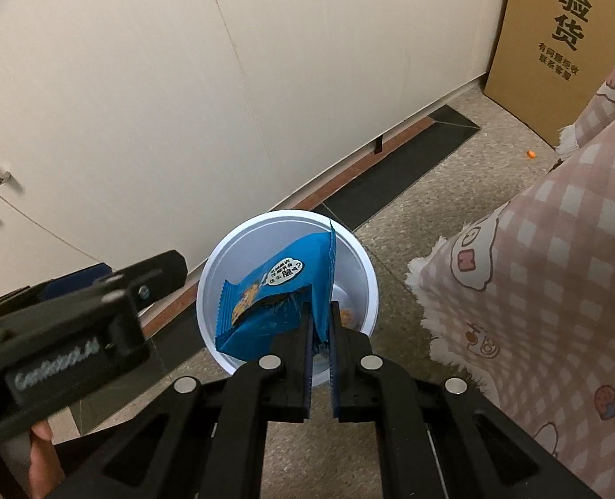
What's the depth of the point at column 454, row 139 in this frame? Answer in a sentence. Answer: Its depth is about 70.7 centimetres.
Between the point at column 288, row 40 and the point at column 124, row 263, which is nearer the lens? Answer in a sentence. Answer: I'd say the point at column 288, row 40.
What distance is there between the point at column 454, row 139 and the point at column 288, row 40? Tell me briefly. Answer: Straight line: 62.5 centimetres.
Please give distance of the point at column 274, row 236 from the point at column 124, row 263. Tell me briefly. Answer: Somewhere around 30.2 centimetres.
